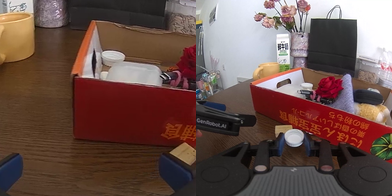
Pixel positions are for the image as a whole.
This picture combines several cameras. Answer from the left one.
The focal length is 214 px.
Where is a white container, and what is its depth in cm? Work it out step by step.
Pixel: (134, 73)
Opposite edges: (108, 70), (160, 75)
Size in pixels = √((160 − 108)² + (75 − 70)²) = 52 px
Real size ≈ 5.9 cm
Depth = focal length × real size ÷ size in pixels = 214 × 5.9 ÷ 52 = 24.3 cm
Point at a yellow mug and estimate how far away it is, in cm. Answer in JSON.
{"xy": [9, 38], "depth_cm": 33.7}
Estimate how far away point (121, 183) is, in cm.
17.3
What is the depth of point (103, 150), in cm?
20.4
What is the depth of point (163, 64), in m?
0.385
